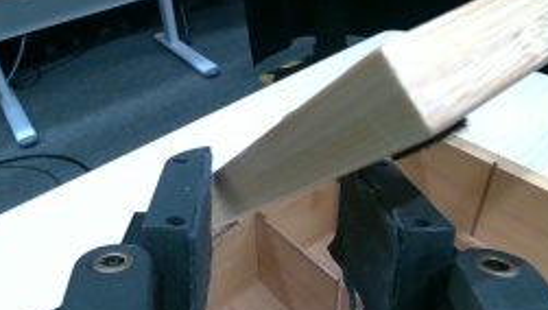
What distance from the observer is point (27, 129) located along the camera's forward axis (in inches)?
61.93

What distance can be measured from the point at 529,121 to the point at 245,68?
157.3 centimetres

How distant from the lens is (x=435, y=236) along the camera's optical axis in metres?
0.078

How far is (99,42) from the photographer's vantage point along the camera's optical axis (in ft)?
7.399

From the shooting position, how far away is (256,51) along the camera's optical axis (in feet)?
6.284

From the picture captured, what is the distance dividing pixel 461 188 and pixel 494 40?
0.277 metres

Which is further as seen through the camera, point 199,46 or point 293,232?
point 199,46

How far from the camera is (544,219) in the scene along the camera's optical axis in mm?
292

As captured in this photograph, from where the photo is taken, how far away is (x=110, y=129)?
5.379 feet

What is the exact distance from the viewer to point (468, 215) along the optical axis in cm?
33.2

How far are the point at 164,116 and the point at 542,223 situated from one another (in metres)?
1.519

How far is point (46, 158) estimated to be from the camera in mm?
1519

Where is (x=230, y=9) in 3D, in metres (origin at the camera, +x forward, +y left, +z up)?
(2.510, 0.236, 0.766)

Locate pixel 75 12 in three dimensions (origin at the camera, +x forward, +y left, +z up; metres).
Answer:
(1.818, 0.785, 0.564)

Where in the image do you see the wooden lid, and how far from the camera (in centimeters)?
[472,68], 6.5 centimeters

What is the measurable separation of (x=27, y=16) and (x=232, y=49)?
84.4cm

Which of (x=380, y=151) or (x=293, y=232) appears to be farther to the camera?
(x=293, y=232)

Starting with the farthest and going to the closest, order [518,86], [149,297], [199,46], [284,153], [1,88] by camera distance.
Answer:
1. [199,46]
2. [1,88]
3. [518,86]
4. [284,153]
5. [149,297]
